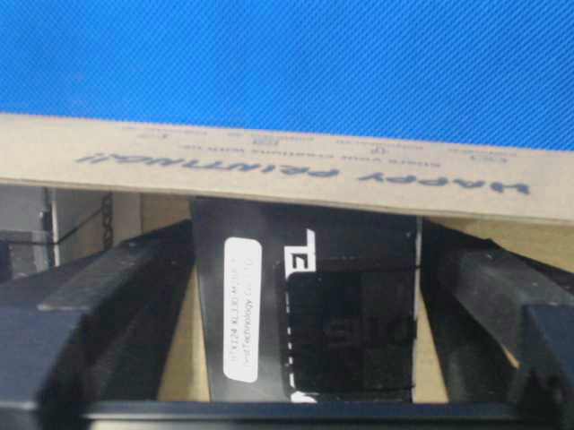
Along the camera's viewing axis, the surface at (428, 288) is 0.137 metres out.
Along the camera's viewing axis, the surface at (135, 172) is 0.115 metres out.
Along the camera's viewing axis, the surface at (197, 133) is 0.158 metres out.
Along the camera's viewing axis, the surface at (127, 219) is 0.168 metres out.
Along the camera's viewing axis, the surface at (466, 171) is 0.128 metres out.
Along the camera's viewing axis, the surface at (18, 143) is 0.136 metres out.
